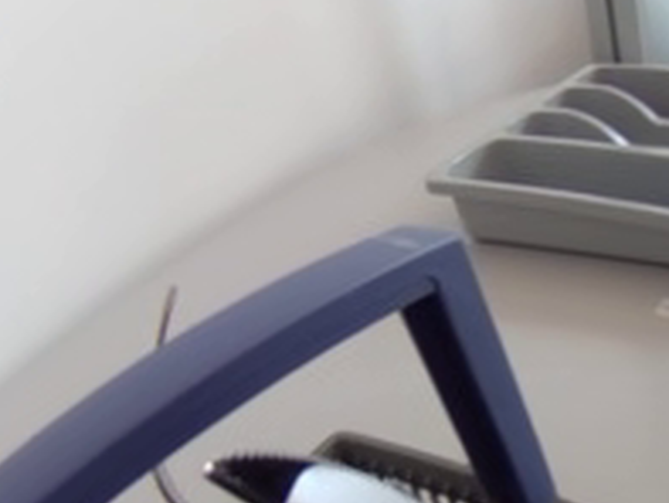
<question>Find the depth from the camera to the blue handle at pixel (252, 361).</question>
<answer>0.123 m</answer>
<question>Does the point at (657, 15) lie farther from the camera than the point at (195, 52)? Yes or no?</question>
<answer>yes</answer>
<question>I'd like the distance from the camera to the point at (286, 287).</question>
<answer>0.138 m</answer>
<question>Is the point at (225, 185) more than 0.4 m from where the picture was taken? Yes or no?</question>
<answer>yes</answer>
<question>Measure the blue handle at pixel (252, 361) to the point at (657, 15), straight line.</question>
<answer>1.442 m</answer>
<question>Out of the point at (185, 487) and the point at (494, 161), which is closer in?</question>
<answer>the point at (185, 487)</answer>
